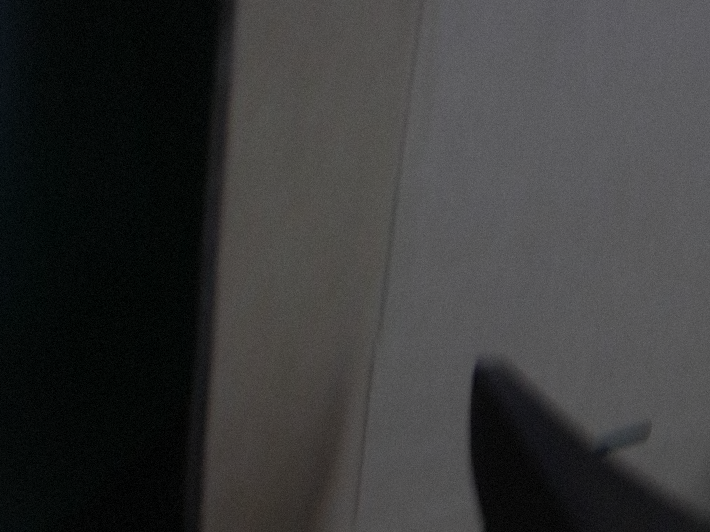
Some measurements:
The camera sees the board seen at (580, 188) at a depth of 20 centimetres.
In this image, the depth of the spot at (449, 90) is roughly 16 centimetres.
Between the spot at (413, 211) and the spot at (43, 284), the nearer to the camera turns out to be the spot at (43, 284).
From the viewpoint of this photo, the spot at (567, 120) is 19 centimetres away.
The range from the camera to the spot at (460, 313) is 19 centimetres.
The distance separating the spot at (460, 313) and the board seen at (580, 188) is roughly 5 centimetres.
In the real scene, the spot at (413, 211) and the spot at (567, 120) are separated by 6 centimetres, point to point.
